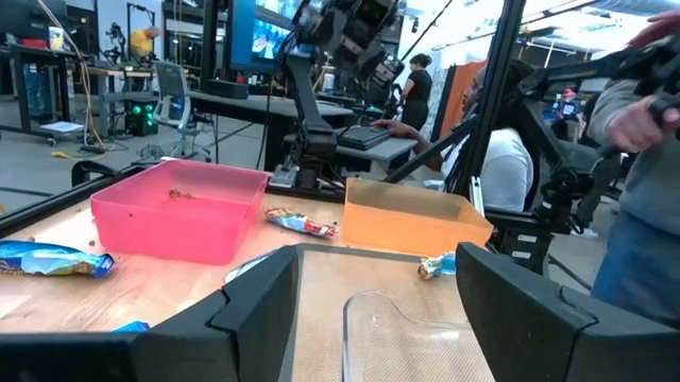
* **depth difference (the point at column 49, row 249 farther than the point at column 245, row 290):** 0.301 metres
* **farther of the point at column 193, row 187 and the point at column 290, row 274:** The point at column 193, row 187
* **less depth (the point at column 231, row 96 vs the point at column 205, row 262):** The point at column 205, row 262
* **the point at column 592, row 313 camera depth:** 0.061 metres
